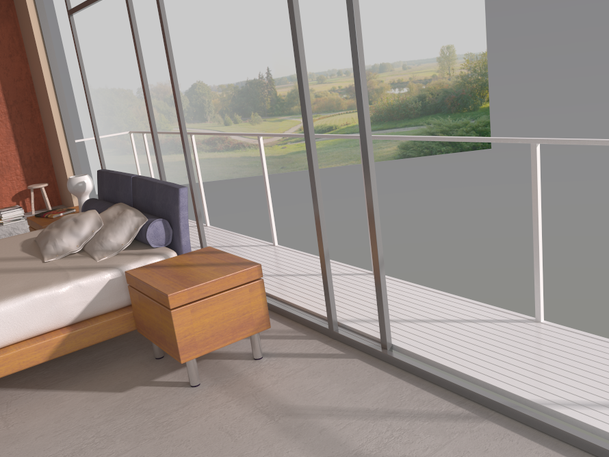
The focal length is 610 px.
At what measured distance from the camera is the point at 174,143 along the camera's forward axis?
24.3 metres

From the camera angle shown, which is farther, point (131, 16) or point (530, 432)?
point (131, 16)

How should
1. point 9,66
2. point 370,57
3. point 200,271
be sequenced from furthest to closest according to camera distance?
point 370,57, point 9,66, point 200,271

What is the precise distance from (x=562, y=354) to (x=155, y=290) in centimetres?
208

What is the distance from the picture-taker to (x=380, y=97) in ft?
76.6

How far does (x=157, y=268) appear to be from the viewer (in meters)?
3.52

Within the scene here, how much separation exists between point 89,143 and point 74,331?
74.3 ft

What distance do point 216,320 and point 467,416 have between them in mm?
1364

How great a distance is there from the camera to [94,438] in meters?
2.90

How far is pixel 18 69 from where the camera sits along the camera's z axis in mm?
7392

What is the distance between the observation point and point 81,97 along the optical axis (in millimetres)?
24066

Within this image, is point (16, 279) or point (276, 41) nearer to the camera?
point (16, 279)

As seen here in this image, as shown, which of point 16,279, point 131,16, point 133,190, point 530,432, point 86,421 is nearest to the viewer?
point 530,432

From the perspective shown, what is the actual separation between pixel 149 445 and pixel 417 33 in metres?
22.1

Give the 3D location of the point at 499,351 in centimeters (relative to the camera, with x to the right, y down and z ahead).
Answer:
(99, 62, 307)

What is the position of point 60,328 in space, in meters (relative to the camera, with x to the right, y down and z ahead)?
(-1.41, 0.58, 3.51)

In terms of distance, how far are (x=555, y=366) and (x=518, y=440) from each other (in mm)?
533

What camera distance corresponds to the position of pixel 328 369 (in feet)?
10.7

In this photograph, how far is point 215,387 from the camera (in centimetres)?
324

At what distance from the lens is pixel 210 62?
76.8 feet

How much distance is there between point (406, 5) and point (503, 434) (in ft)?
72.4

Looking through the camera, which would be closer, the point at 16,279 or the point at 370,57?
the point at 16,279

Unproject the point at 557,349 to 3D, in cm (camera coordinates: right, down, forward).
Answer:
(126, 60, 300)
